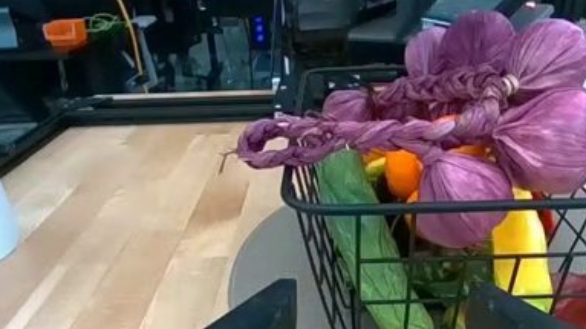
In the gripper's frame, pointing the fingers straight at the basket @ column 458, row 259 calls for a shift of 0.048 meters right and 0.048 meters down.
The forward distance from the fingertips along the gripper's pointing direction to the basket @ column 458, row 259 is 0.128 meters.
